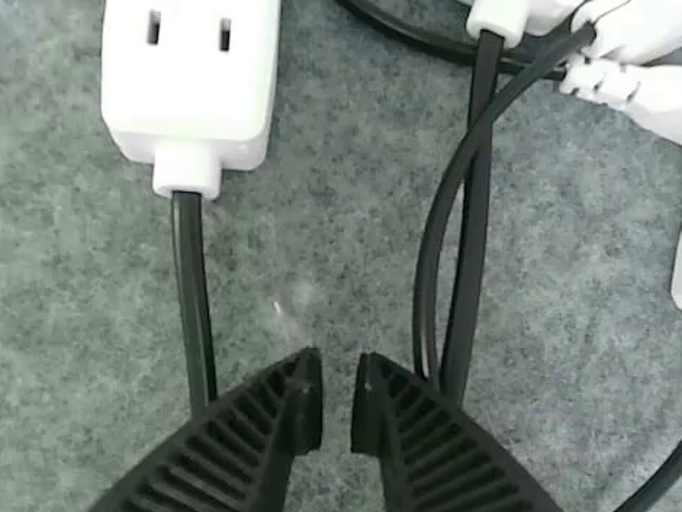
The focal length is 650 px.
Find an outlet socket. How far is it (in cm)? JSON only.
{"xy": [192, 41], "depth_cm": 11.6}
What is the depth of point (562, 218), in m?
0.148
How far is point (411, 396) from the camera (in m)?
0.117
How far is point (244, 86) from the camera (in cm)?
11.6
